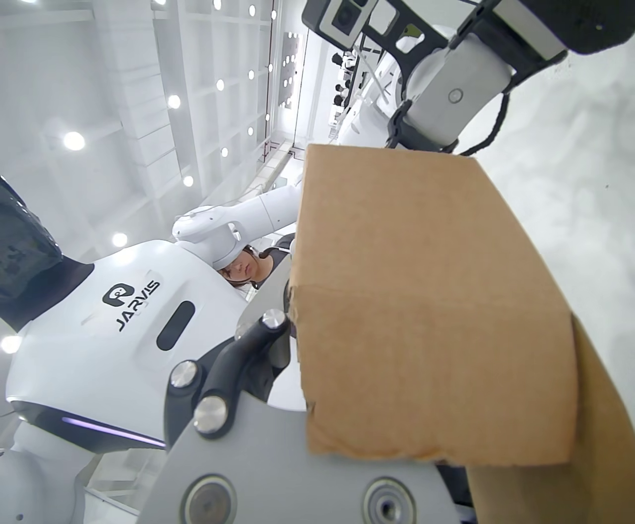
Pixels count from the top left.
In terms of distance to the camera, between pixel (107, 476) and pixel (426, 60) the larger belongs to pixel (107, 476).
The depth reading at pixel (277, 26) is 5.78m.
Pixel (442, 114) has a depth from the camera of 0.15m.
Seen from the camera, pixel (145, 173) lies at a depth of 4.34m.
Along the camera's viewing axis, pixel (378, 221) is 0.08m out.
